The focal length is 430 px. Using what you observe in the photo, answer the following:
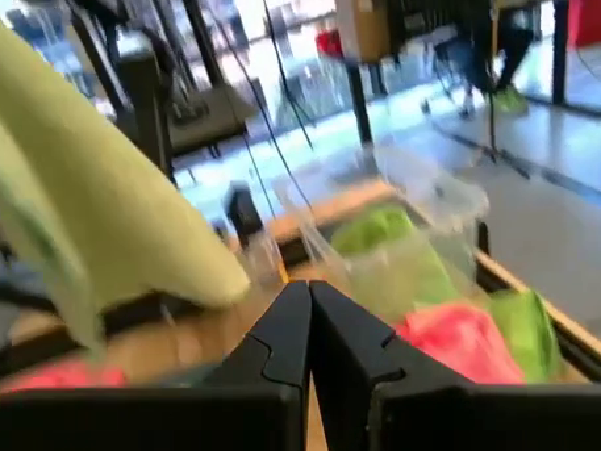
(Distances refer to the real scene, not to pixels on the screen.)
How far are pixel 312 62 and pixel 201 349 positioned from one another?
3.263 meters

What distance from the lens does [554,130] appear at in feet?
9.088

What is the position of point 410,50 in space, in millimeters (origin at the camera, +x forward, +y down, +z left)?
(2250, -910, -570)

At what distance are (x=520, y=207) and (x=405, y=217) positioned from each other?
1949 millimetres

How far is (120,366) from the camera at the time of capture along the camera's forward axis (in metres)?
0.600

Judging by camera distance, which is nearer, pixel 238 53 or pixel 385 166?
pixel 385 166

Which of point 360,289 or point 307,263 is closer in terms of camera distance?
point 360,289

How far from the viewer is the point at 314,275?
2.217ft

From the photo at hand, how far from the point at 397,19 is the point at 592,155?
130.9cm

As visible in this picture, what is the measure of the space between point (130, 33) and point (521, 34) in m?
2.808

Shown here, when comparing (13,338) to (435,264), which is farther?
(13,338)

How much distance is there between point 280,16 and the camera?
10.796 feet

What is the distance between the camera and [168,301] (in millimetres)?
668

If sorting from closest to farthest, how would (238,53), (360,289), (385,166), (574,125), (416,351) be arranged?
(416,351), (360,289), (385,166), (574,125), (238,53)

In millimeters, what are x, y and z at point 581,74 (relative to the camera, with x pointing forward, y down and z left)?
(3368, -1153, -2137)

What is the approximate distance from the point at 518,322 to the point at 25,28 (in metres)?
3.576

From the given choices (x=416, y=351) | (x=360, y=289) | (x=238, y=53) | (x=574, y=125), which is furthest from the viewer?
(x=238, y=53)

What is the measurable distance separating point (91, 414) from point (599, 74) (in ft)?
13.405

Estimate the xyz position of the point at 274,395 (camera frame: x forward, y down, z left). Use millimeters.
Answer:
(36, 14, 2)

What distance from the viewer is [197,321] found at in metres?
0.646

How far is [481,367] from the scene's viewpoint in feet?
1.309

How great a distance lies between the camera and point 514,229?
2.055m

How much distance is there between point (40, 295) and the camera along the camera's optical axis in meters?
0.609
